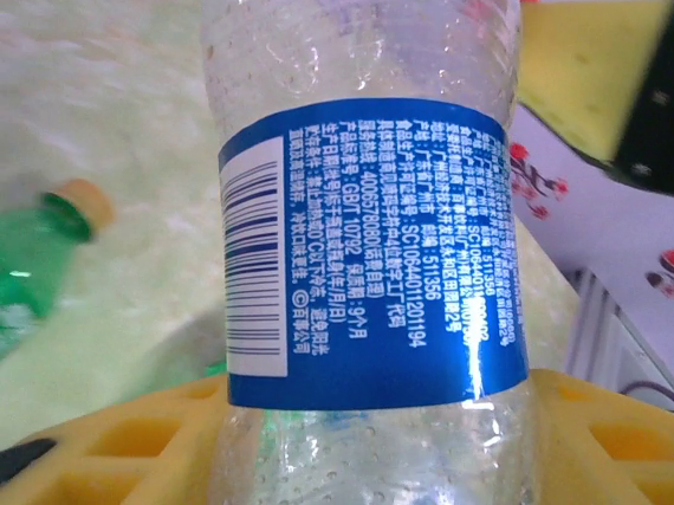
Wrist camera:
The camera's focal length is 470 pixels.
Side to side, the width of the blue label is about 5 cm.
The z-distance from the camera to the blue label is 6 cm.
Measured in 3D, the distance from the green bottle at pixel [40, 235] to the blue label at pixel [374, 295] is 21 cm.
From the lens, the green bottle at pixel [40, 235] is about 21 cm away.
